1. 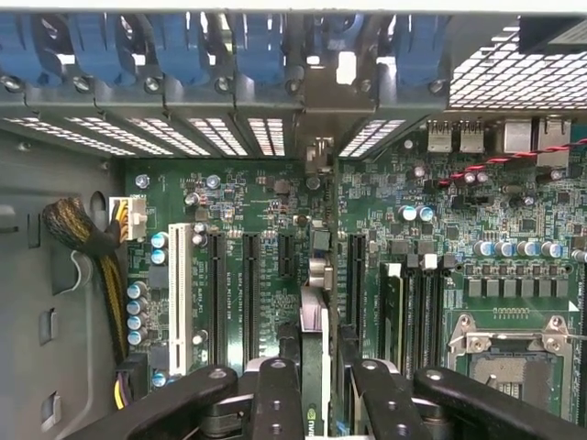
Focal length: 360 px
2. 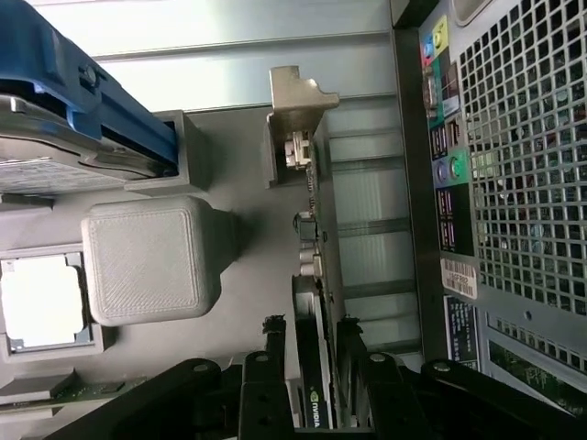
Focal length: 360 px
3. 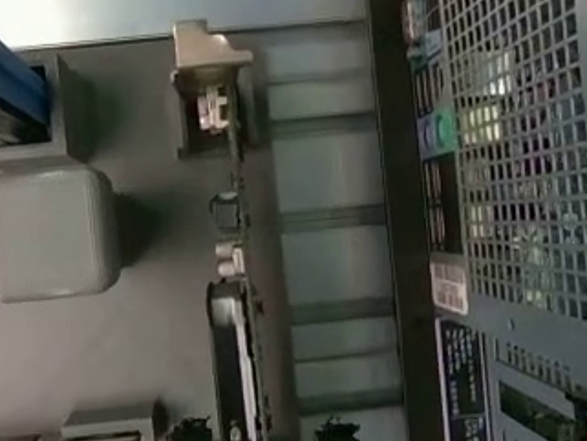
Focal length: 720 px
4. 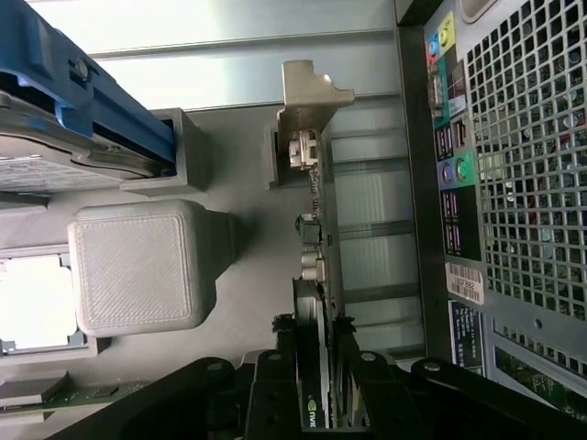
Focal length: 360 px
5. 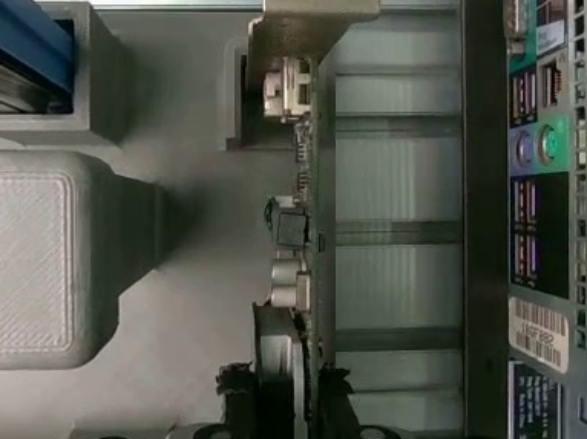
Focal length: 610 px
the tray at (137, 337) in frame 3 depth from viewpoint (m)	0.294
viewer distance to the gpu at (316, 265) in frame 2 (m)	0.146
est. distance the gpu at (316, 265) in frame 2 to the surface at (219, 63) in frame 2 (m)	0.150
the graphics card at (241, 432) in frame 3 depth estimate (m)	0.225
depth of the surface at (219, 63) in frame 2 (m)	0.222
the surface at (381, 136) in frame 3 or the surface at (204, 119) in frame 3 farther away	surface at (381, 136) in frame 3
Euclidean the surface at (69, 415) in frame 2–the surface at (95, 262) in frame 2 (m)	0.196
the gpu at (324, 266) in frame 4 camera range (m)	0.146
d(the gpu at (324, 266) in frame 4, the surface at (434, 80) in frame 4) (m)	0.125
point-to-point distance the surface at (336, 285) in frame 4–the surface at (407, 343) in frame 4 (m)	0.060
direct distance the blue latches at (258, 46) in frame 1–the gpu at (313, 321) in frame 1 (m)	0.098
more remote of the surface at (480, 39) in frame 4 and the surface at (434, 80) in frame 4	surface at (434, 80) in frame 4
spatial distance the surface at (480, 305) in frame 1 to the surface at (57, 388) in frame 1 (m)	0.227
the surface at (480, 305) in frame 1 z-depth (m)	0.215
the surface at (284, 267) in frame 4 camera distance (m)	0.217
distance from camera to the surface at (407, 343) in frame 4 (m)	0.224
